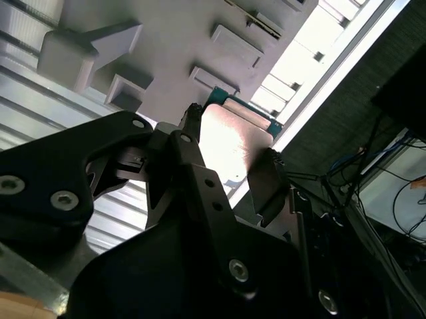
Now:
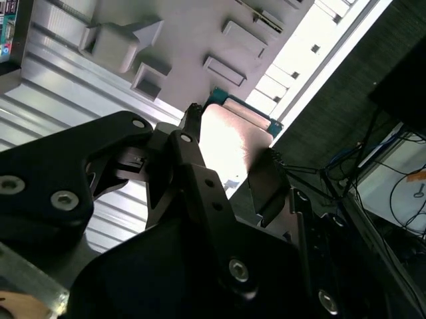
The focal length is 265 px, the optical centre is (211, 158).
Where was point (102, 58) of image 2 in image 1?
[48, 73]
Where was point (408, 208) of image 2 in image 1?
[412, 215]
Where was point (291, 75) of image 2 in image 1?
[291, 86]
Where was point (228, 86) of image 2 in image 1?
hidden
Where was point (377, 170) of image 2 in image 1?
[380, 176]
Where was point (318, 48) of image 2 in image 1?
[322, 56]
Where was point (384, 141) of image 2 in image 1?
[388, 147]
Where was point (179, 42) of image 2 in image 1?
[161, 49]
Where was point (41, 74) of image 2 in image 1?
[6, 85]
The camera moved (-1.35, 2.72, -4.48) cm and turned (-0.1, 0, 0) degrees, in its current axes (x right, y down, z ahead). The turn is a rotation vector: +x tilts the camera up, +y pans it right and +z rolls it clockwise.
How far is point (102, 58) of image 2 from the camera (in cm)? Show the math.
In image 1: (48, 73)
Lens distortion: small
With the camera's turn undone = (48, 73) rotated by (0.1, 0, 0) degrees = (48, 72)
Shift in x = 48 - 102 = -54 px
Pixels from centre = 48 - 211 = -163 px
Depth = (focal length × move right - pixels from centre × move ahead) / shift = (265 × (-1.35) - (-163) × (-4.48)) / (-54) = (-357.75 - 730.24) / (-54) = -1087.99 / (-54) = 20.1 cm
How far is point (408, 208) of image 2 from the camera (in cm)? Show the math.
In image 1: (412, 215)
Lens distortion: small
With the camera's turn undone = (412, 215) rotated by (0.1, 0, 0) degrees = (412, 215)
Shift in y = 215 - 208 = 7 px, too small to triangulate
Depth ≈ 139.5 cm
